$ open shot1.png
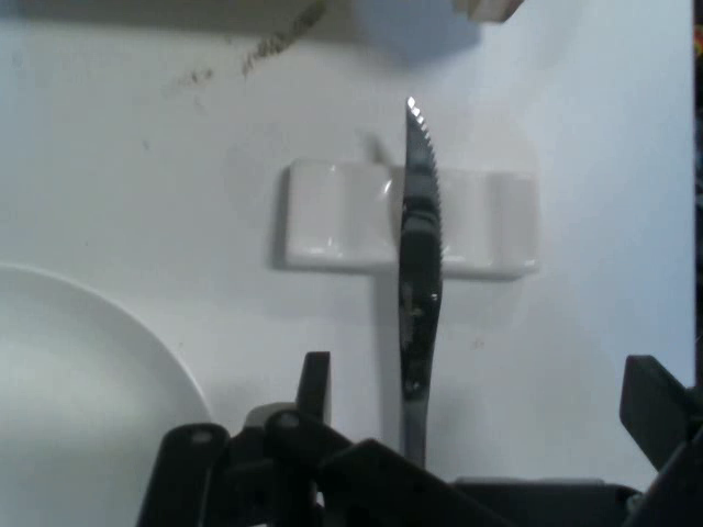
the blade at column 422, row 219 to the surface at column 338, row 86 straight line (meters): 0.07
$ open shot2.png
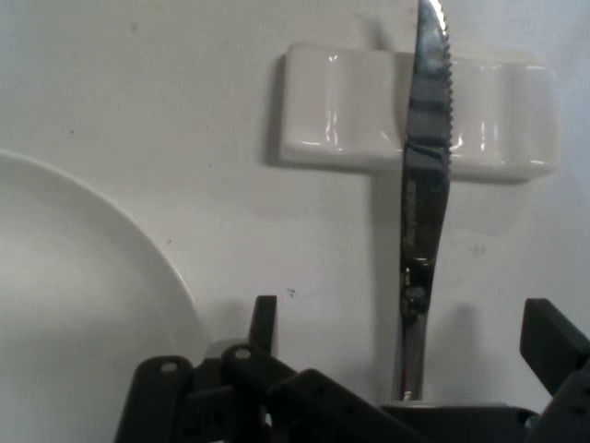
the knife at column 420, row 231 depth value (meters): 0.21
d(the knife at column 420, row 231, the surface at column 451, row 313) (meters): 0.03
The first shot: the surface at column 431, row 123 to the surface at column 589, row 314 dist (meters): 0.10
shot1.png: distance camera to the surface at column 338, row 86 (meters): 0.28
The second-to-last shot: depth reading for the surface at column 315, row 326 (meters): 0.26
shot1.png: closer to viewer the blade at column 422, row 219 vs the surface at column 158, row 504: surface at column 158, row 504
